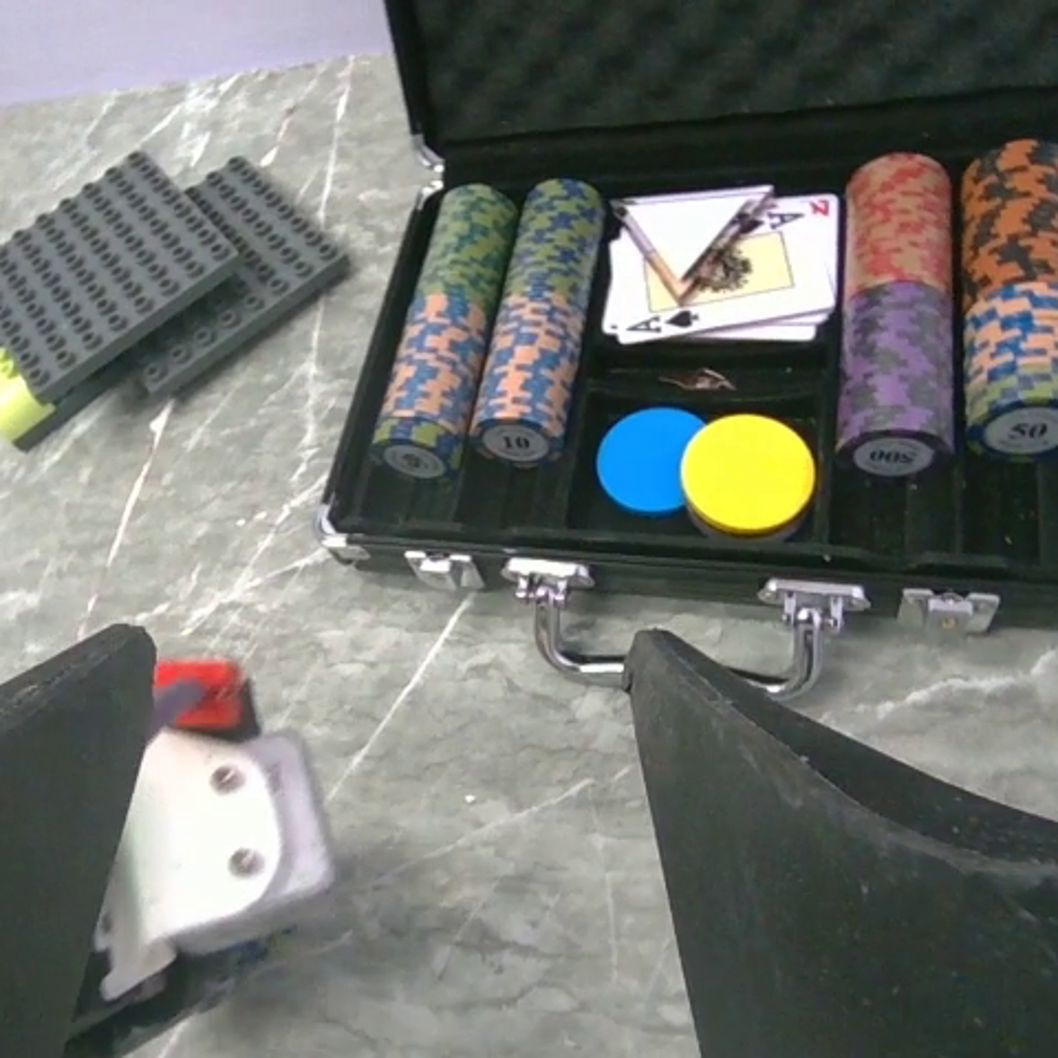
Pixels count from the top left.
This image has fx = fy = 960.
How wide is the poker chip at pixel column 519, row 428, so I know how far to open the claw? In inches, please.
1.5 inches.
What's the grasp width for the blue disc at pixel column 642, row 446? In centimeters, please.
3.4 centimeters.
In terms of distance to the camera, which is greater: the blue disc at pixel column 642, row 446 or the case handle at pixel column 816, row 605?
The blue disc.
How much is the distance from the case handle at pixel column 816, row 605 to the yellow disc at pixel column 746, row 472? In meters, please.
0.066 meters.
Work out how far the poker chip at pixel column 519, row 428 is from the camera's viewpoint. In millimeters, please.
395 millimeters.
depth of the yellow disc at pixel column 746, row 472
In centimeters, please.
37.2 centimeters.
